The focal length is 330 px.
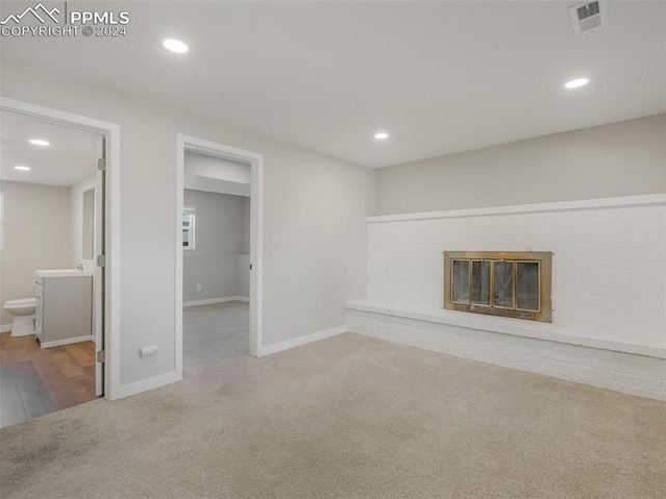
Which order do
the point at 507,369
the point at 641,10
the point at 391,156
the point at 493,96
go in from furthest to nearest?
the point at 391,156, the point at 507,369, the point at 493,96, the point at 641,10

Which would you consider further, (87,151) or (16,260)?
(16,260)

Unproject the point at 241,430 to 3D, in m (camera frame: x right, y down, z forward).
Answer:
(-0.59, 1.17, 2.15)

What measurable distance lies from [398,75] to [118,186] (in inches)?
89.8

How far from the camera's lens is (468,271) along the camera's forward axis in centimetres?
403

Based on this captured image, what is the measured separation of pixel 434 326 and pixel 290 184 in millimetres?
2367

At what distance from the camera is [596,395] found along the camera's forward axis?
8.92 ft

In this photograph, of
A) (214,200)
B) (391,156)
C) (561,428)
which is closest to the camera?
(561,428)

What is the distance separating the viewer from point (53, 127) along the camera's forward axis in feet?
10.1

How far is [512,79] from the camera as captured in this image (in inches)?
95.8

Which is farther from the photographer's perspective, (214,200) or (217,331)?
(214,200)

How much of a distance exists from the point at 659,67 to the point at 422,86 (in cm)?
155

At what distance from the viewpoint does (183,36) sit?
75.9 inches

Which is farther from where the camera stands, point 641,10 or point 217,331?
point 217,331

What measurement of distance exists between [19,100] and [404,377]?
359cm

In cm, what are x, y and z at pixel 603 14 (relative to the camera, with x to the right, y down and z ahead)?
(142, -123, 174)

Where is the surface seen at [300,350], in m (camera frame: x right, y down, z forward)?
(-0.37, 1.16, 3.82)

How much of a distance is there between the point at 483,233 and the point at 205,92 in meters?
3.27

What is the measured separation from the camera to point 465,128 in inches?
134

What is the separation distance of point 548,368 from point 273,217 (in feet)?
10.3

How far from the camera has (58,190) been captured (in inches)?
216

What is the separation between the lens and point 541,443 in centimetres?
204

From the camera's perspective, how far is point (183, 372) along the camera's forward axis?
10.3ft
